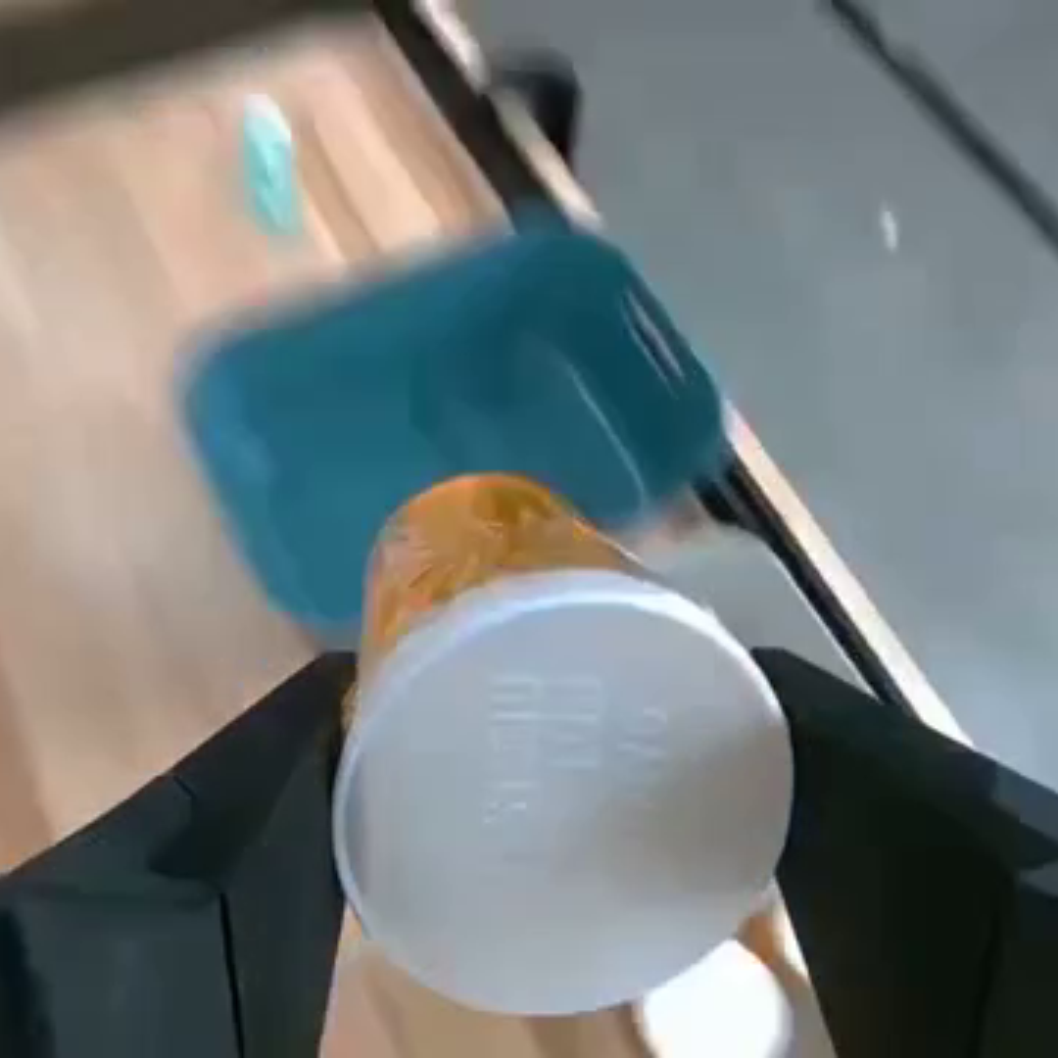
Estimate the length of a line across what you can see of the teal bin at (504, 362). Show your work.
Physical span ≈ 21.2 cm
Edges: (231, 513), (672, 325)
Span in pixels = sqrt((672 - 231)^2 + (513 - 325)^2) = 479 px
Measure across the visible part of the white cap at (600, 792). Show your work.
Physical span ≈ 4.2 cm
Edges: (336, 792), (789, 792)
Span in pixels = 789 - 336 = 453 px
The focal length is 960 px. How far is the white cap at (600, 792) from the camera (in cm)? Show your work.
Depth = focal length * physical span / span in pixels = 960 * 4.2 / 453 = 8.9 cm
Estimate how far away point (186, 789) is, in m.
0.07
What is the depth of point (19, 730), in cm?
39.5
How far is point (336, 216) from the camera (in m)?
0.52
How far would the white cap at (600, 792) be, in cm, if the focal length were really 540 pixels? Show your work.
Depth = focal length * physical span / span in pixels = 540 * 4.2 / 453 = 5.0 cm
